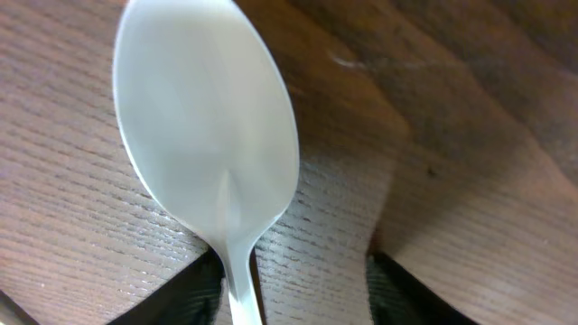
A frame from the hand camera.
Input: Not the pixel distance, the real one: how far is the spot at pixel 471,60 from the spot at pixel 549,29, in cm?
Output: 1.6 cm.
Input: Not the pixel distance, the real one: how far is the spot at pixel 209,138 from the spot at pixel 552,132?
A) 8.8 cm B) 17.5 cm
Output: A
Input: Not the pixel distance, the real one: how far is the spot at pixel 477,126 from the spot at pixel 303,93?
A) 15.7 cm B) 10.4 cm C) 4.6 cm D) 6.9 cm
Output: C
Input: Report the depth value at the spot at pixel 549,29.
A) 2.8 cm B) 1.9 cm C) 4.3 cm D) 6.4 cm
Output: D
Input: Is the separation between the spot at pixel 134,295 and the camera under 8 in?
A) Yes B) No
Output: A
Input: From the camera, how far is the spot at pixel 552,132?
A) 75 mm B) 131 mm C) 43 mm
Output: A
